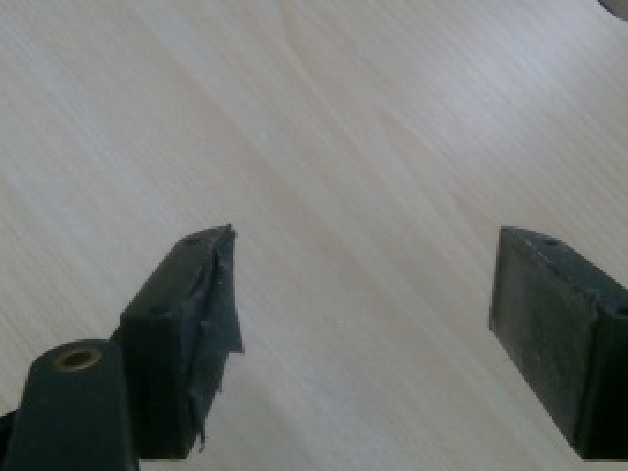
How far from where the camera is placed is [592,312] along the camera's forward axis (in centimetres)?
7.5

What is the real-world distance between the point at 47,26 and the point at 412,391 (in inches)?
7.77

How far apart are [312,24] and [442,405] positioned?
18.4cm

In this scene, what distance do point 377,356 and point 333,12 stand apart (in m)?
0.173

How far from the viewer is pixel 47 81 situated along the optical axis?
0.185 metres

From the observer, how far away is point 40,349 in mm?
149

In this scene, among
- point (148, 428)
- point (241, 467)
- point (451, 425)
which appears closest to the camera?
point (148, 428)

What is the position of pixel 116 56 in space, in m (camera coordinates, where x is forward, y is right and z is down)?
(0.200, -0.079, -0.072)

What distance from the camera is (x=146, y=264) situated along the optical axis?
17.0 cm

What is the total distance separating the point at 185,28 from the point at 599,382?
206mm

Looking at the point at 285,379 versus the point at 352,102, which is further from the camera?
the point at 352,102

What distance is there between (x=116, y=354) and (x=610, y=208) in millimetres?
272

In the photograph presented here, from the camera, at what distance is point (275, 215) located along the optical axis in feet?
0.638

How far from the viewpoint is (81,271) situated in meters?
0.162

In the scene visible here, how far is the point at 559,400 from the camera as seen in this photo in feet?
0.274

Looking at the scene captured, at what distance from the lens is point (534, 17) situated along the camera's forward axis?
1.045 feet

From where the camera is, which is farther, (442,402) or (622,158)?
(622,158)

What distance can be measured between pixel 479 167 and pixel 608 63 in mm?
163

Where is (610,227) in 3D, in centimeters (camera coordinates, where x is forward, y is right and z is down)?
(25.9, 15.5, -0.4)

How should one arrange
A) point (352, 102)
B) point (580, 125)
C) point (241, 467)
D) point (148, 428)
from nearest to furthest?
point (148, 428) → point (241, 467) → point (352, 102) → point (580, 125)

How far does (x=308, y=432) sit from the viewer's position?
166 mm

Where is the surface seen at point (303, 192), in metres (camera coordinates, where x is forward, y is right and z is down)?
(0.203, -0.004, -0.017)

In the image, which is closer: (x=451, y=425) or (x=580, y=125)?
(x=451, y=425)
